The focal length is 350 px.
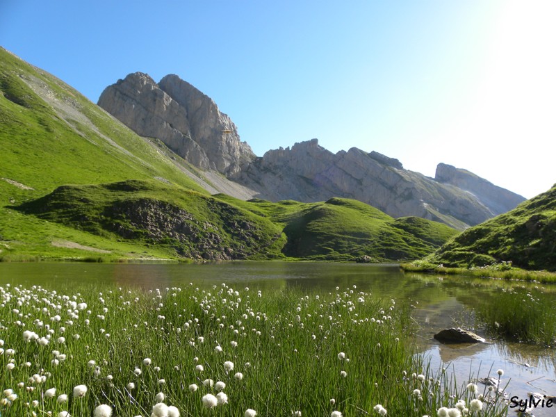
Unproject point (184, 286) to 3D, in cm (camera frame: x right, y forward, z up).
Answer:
(-502, 1886, -420)

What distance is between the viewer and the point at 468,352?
1234cm

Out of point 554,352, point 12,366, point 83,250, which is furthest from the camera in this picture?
point 83,250

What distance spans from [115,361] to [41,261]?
61509mm

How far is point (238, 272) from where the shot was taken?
53906mm

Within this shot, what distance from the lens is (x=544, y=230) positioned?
48.4 metres

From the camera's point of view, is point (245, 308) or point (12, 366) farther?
point (245, 308)

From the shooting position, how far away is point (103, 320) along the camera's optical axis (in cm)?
1063

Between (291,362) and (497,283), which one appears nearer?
(291,362)

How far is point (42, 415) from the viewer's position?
454 cm

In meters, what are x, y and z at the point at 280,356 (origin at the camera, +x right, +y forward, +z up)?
(0.06, 8.07, -3.41)

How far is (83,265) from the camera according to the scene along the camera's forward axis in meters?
53.2

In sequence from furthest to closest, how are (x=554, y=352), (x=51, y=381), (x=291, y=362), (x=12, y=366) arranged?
(x=554, y=352), (x=291, y=362), (x=51, y=381), (x=12, y=366)

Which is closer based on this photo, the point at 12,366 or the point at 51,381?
the point at 12,366

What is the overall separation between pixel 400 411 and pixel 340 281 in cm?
3577

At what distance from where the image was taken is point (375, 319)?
1348cm

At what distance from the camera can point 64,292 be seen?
16656 mm

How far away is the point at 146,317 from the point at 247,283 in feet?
71.8

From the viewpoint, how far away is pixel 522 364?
35.6ft

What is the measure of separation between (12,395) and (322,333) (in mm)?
8191

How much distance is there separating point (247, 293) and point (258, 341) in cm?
935

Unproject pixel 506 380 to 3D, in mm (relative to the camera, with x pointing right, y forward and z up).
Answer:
(6166, 9484, -4645)

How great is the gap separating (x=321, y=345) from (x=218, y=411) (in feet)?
16.7
